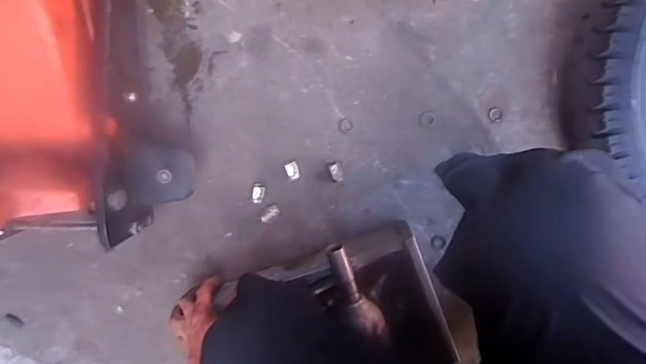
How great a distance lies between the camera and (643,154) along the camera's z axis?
0.506m

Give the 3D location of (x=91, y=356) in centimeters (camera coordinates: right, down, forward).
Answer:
(-37.6, 28.4, 74.3)

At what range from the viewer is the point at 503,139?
625mm

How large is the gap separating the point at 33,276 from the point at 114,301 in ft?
0.509

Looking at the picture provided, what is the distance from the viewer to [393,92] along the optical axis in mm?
629

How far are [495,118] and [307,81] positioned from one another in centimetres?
27.0

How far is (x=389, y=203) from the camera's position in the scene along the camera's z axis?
0.653 metres

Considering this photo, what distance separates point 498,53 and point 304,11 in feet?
0.895

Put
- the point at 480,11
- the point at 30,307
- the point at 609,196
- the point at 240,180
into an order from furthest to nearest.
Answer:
the point at 30,307, the point at 240,180, the point at 480,11, the point at 609,196

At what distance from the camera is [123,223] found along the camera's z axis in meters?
0.555

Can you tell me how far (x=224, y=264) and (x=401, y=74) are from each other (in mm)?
387

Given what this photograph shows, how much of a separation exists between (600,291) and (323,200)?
417 millimetres

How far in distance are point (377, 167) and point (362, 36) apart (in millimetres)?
185

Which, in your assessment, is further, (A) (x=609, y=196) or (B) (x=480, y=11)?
(B) (x=480, y=11)

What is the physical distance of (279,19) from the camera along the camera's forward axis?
23.85 inches

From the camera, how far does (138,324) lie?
0.720 m

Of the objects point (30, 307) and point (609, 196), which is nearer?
point (609, 196)

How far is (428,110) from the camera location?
62.7cm

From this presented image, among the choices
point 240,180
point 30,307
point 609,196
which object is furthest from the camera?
point 30,307

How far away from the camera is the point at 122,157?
1.762 ft

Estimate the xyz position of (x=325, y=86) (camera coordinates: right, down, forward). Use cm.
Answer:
(0.3, -13.4, 61.9)

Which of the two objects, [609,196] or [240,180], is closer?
[609,196]

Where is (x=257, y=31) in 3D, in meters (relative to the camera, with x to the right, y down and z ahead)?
(-0.089, -0.208, 0.611)
